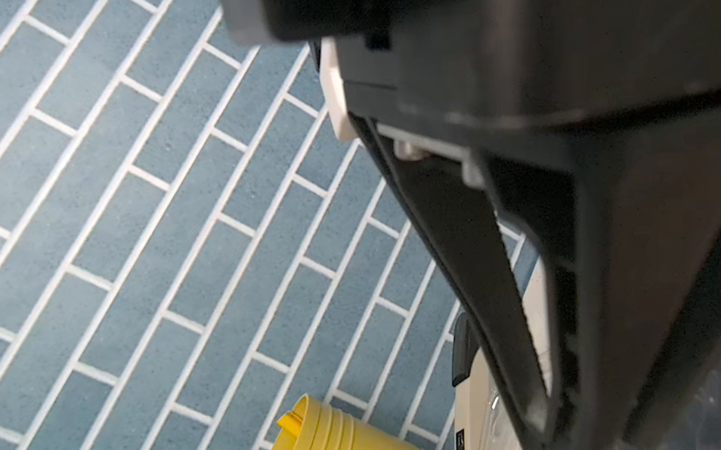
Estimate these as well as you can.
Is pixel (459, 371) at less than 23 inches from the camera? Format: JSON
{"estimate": true}

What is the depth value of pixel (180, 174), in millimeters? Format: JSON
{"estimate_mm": 494}

